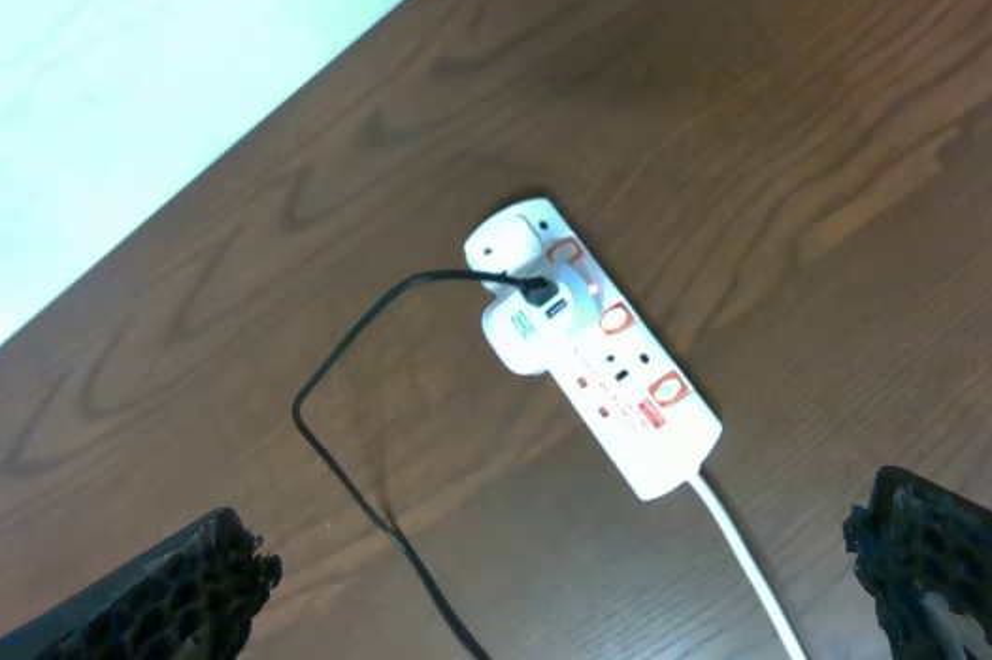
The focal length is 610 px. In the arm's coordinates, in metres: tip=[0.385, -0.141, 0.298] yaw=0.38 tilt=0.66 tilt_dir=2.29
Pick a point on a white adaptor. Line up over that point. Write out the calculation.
White adaptor: pixel (576, 338)
Spot straight below the gripper: (656, 464)
Error right in the picture ~ -0.046 m
Error up in the picture ~ 0.076 m
Picture right, in the arm's axes = (cos(yaw), sin(yaw)) = (cos(0.38), sin(0.38)) = (0.929, 0.371)
Picture up, in the arm's axes = (-sin(yaw), cos(yaw)) = (-0.371, 0.929)
Move = error right * picture right + error up * picture up = -0.046 * (0.929, 0.371) + 0.076 * (-0.371, 0.929) = (-0.071, 0.054) m
Target = tip + move = (0.385, -0.141) + (-0.071, 0.054) = (0.314, -0.087) m
Length of the move = sqrt((-0.071)**2 + 0.054**2) = 0.089 m
Lined up already (within 0.02 m)? 0.089 >= 0.02, so no
